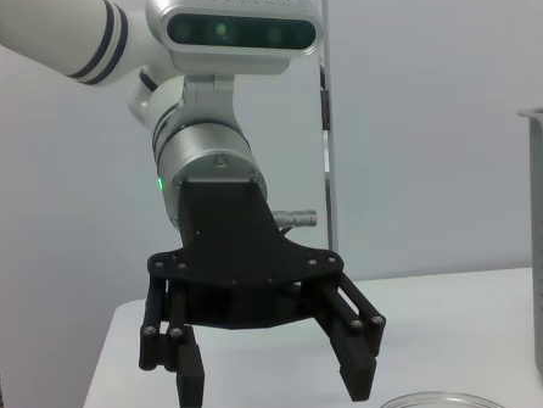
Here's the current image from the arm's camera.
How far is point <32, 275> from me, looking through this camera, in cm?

That's 83.8cm.

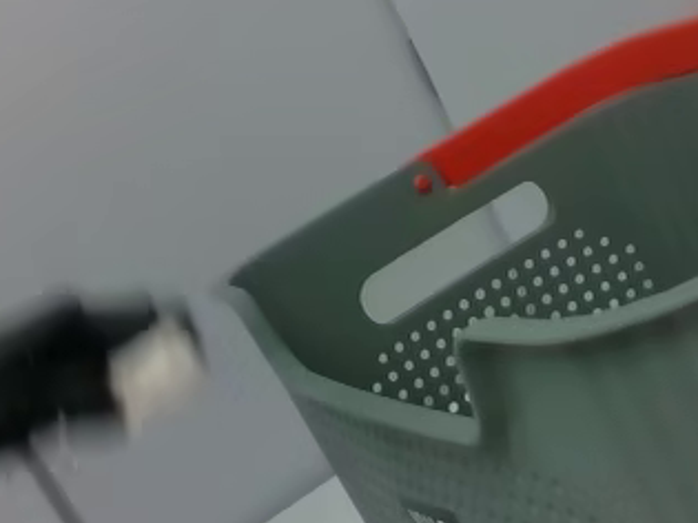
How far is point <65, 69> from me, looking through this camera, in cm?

That's 85.3cm.

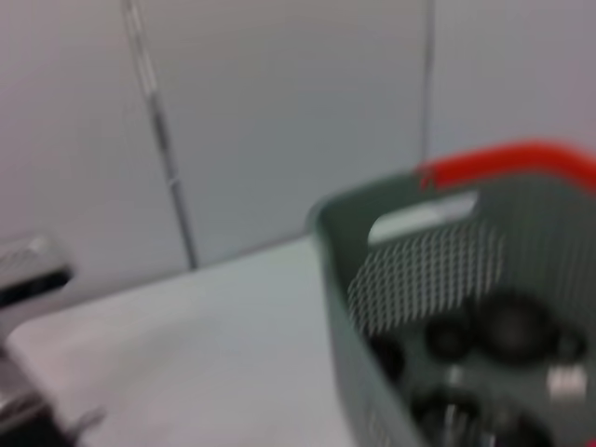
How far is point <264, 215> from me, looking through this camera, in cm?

That's 80.9cm.

